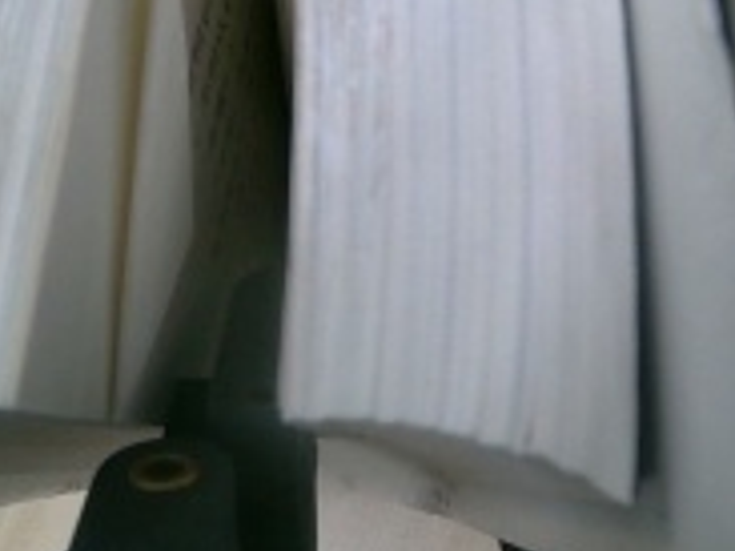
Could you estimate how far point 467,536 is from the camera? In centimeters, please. 23.6 centimeters
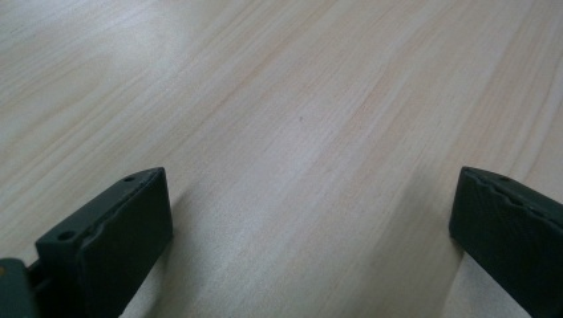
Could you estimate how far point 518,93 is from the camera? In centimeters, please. 12.4 centimeters
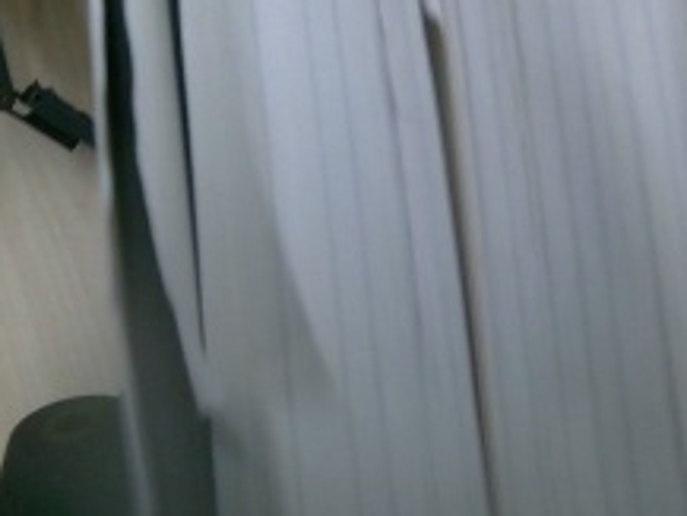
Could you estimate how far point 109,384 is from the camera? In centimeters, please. 26.3 centimeters
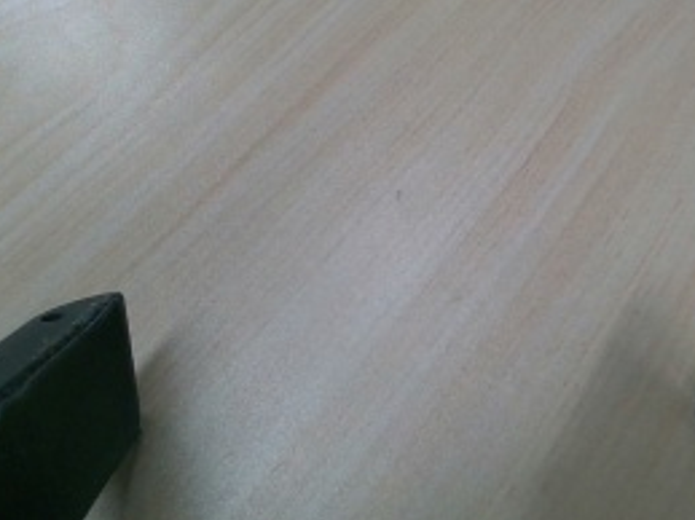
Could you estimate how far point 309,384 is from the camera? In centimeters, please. 10.3 centimeters
